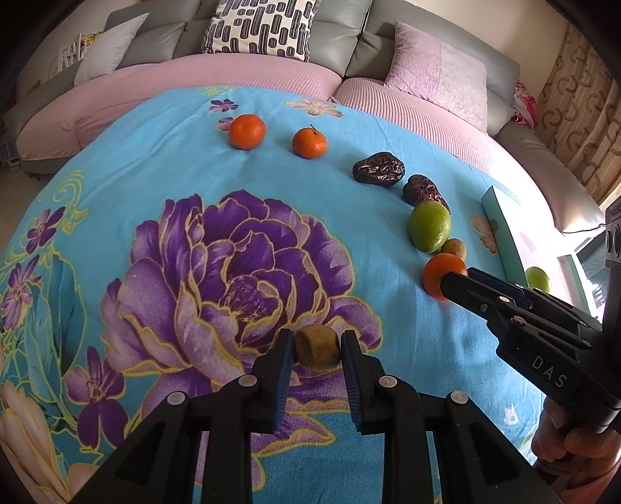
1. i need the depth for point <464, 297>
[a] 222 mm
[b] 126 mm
b
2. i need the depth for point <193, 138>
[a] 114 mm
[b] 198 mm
b
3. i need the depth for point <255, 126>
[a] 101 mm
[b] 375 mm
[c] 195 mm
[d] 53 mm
c
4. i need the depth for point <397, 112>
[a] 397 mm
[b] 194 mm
a
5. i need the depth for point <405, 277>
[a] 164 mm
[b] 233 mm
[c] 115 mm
a
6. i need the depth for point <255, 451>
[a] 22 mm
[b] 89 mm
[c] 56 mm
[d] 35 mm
b
